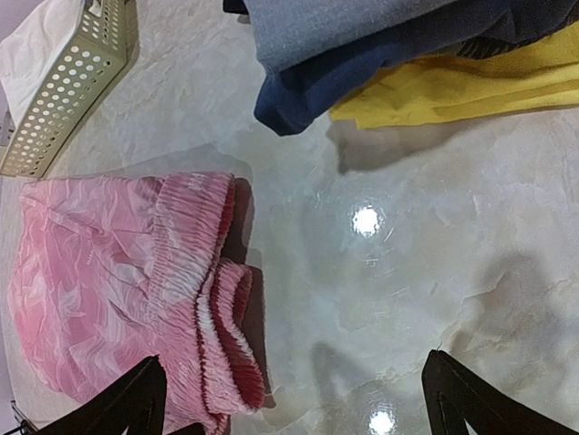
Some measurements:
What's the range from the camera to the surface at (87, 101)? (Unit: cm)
about 32.5 cm
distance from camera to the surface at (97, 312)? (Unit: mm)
about 252 mm
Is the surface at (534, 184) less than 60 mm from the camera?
no
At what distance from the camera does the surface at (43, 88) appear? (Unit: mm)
about 265 mm
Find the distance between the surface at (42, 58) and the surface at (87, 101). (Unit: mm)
about 198 mm
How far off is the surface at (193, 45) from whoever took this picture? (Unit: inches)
about 10.1 in
